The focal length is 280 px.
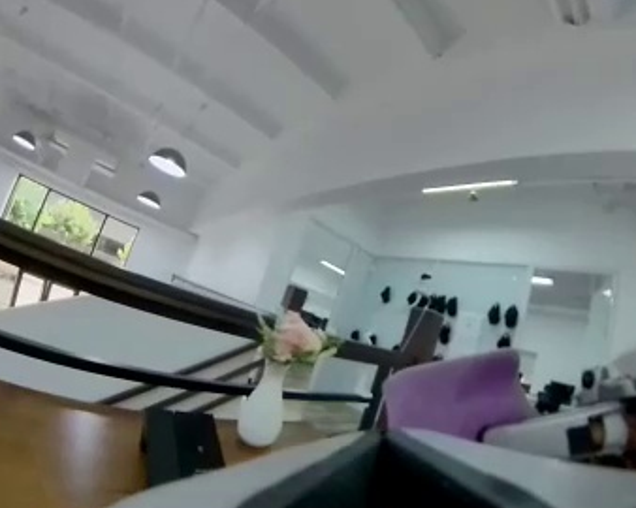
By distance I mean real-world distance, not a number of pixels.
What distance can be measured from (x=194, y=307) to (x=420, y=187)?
184.0 centimetres

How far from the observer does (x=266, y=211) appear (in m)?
3.77

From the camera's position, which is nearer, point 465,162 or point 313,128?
point 465,162

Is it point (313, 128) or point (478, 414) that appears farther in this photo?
point (313, 128)

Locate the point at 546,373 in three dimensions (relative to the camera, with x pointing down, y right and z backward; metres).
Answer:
(1.527, 2.979, -2.769)

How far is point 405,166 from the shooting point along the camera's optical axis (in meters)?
2.05

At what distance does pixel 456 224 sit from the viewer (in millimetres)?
3869

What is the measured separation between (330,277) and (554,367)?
3.52 meters

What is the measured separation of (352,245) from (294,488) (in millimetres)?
4605

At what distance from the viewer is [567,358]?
8.689 feet

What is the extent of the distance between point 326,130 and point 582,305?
4011mm

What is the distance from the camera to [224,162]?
17.252 ft

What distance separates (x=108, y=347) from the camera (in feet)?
5.54

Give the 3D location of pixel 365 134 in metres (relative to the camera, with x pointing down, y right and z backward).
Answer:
(-1.173, 0.436, -2.684)

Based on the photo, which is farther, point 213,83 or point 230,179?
point 230,179

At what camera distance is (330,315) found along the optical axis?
14.373 feet

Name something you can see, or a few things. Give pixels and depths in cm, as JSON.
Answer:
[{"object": "telephone", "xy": [183, 444], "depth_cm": 45.9}, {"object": "cloth", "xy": [456, 396], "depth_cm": 17.6}]

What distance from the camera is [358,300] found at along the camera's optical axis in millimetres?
4598
